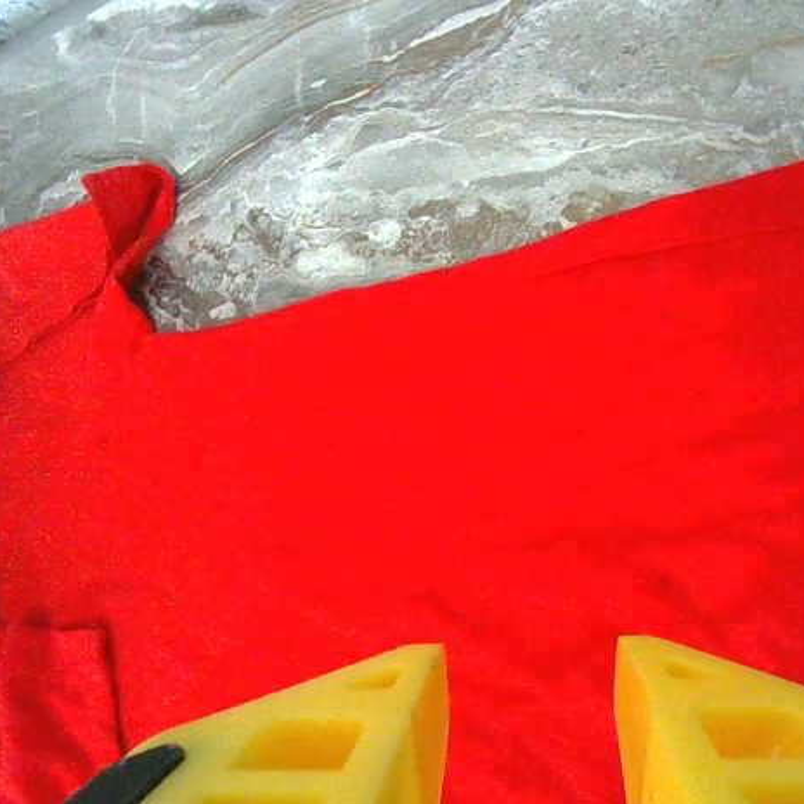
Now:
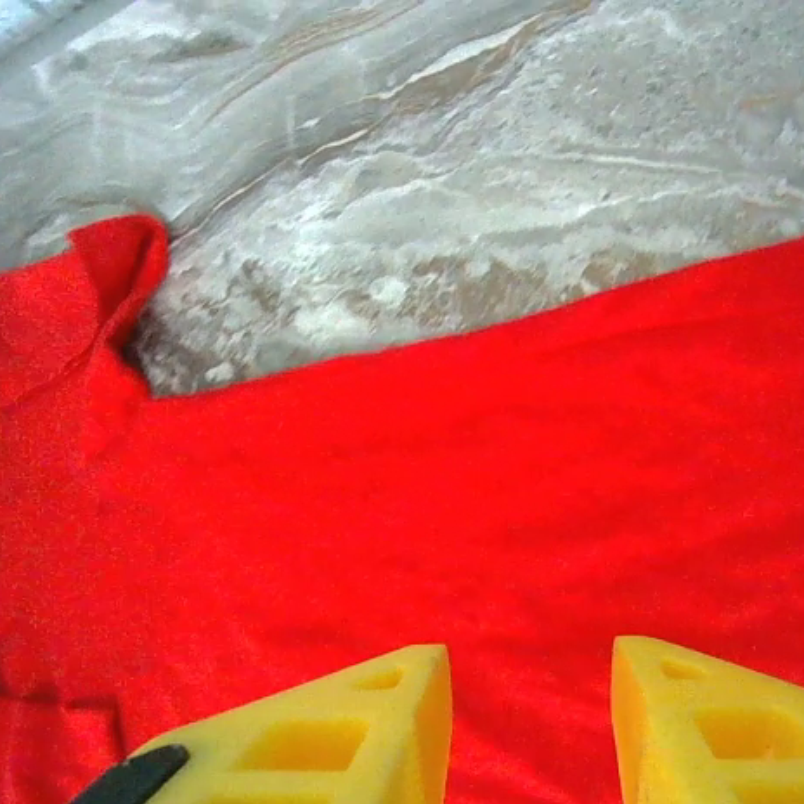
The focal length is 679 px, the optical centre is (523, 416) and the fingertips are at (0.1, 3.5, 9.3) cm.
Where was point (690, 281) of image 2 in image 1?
[657, 214]
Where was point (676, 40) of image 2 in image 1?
[649, 8]
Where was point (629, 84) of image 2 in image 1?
[608, 46]
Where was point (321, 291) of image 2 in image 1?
[322, 234]
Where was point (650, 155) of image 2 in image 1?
[625, 107]
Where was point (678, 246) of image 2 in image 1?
[647, 186]
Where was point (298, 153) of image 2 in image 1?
[305, 110]
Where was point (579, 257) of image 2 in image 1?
[559, 197]
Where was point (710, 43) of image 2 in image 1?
[679, 11]
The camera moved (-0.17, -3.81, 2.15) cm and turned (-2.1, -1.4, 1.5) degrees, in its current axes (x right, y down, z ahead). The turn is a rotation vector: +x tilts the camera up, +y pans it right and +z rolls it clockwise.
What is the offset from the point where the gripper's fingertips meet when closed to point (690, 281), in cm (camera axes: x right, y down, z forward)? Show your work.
Match in image 1: (657, 214)
Lens distortion: small
Without the rotation = (657, 214) rotated by (2.1, 1.4, -1.5) degrees = (670, 182)
Parallax in y = 182 - 281 = -99 px
Pixels from centre = 182 - 416 = -234 px
Depth = (focal length * move down - pixels from centre * move ahead) / parallax = (679 * (-3.81) - (-234) * 2.15) / (-99) = (-2586.99 - (-503.1)) / (-99) = -2083.89 / (-99) = 21.0 cm
Right of the camera = (x - centre x) * depth / focal length = (690 - 523) * 21.0 / 679 = 5.2 cm
Down from the camera = (y - centre y) * depth / focal length = (281 - 416) * 21.0 / 679 = -4.2 cm
Offset = (right, down, depth) - fingertips = (5.2, -4.2, 21.0) - (0.1, 3.5, 9.3) = (5.1, -7.7, 11.7) cm
Between the fingers? no
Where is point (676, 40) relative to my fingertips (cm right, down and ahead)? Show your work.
Match in image 1: (649, 8)
Lens distortion: small
Without the rotation = (649, 8) rotated by (2.1, 1.4, -1.5) degrees = (658, -32)
Parallax in y = -32 - 40 = -72 px
Pixels from centre = -32 - 416 = -448 px
Depth = (focal length * move down - pixels from centre * move ahead) / parallax = (679 * (-3.81) - (-448) * 2.15) / (-72) = (-2586.99 - (-963.2)) / (-72) = -1623.79 / (-72) = 22.6 cm
Right of the camera ~ 5.1 cm
Down from the camera ~ -12.7 cm
Offset = (right, down, depth) - fingertips = (5.1, -12.7, 22.6) - (0.1, 3.5, 9.3) = (5.0, -16.2, 13.3) cm
Between the fingers? no
